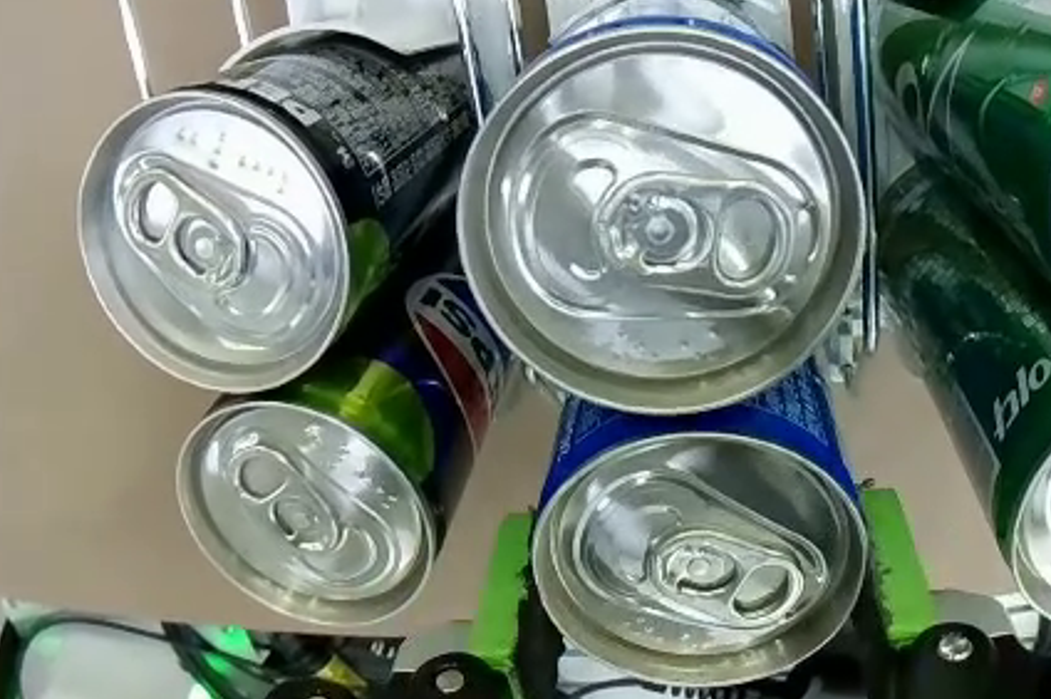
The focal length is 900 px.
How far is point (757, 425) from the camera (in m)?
0.118
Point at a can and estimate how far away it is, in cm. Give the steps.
Pixel: (700, 544)
Edges: (533, 560), (859, 511)
Apparent size = sqrt((859 - 533)^2 + (560 - 511)^2) = 330 px
Real size: about 4.6 cm
Depth = focal length * real size / apparent size = 900 * 4.6 / 330 = 12.5 cm
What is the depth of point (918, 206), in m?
0.217
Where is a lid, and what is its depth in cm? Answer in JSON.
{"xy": [216, 254], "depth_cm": 13.2}
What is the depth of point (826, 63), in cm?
23.1
